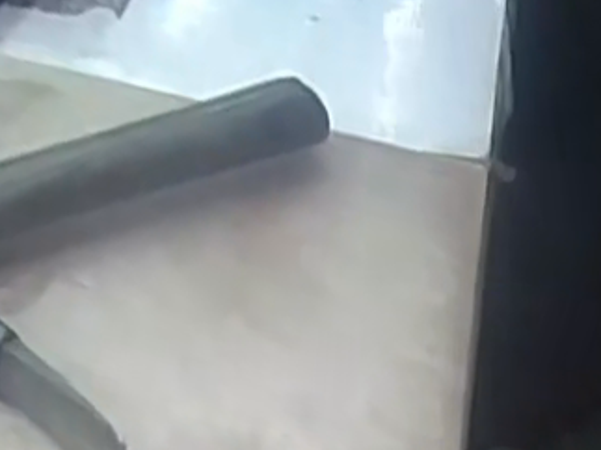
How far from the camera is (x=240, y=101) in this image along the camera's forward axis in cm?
33.2

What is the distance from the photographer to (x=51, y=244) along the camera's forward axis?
31.1cm

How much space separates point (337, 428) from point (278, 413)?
1.4cm

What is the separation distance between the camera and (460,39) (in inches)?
16.16

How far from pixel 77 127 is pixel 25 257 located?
60 millimetres

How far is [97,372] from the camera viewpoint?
290 millimetres

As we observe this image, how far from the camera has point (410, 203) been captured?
342mm

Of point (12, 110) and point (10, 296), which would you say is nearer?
point (10, 296)

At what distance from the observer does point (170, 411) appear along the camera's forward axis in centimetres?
28.3

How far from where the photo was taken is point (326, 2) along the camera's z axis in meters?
0.420

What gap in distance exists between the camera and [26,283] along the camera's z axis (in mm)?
309

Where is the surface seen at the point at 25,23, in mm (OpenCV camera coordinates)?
(-90, -66, 393)

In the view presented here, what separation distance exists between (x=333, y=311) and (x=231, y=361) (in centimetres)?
3.1

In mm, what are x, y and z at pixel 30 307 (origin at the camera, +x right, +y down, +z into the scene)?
(-67, 20, 305)

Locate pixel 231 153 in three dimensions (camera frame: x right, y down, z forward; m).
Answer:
(-0.019, -0.019, 0.330)

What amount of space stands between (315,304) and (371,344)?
0.020 meters

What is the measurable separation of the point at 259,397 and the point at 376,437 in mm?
29

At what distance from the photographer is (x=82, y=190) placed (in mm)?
315
